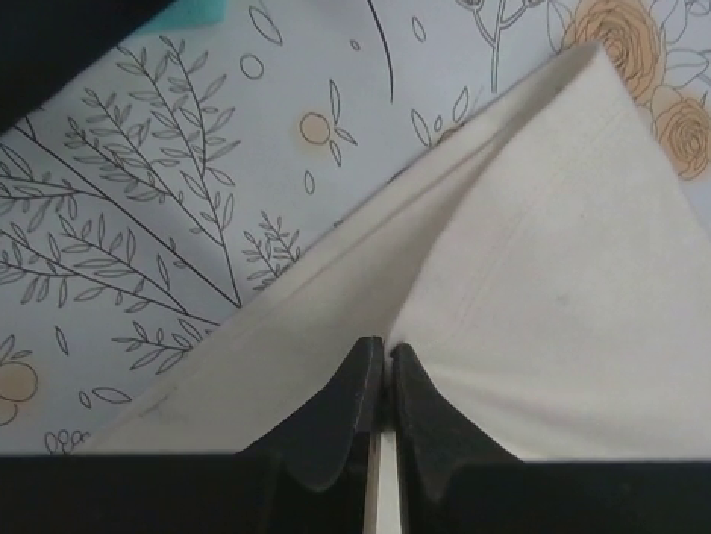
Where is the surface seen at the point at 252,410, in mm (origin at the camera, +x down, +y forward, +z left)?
(39, 162, 28)

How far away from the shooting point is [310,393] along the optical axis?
166mm

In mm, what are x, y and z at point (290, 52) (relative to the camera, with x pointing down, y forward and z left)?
(-56, 159, 17)

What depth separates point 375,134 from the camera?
0.167 metres

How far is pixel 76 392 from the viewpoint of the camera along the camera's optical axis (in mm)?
149

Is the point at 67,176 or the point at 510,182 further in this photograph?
the point at 510,182

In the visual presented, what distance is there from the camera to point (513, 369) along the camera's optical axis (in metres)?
0.182

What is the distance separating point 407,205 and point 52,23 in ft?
0.310

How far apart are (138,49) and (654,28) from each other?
15.9cm

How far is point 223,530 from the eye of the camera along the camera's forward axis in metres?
0.031

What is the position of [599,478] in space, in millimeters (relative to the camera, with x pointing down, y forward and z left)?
(12, 32, -14)

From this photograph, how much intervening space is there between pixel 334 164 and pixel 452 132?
0.121 ft

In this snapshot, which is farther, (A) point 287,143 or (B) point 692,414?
(B) point 692,414

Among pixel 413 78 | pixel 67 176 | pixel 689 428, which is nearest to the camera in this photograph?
pixel 67 176

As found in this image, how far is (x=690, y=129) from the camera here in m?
0.198

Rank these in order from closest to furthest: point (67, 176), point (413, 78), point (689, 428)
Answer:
point (67, 176), point (413, 78), point (689, 428)

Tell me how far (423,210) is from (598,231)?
0.062m

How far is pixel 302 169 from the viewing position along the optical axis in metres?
0.162

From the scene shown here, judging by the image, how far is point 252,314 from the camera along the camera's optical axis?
160 millimetres

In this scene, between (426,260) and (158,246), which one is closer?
(158,246)

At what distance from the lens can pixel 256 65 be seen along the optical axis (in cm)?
15.7

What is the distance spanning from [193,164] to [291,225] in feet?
0.096

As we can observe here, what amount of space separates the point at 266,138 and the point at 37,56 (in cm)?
5.4
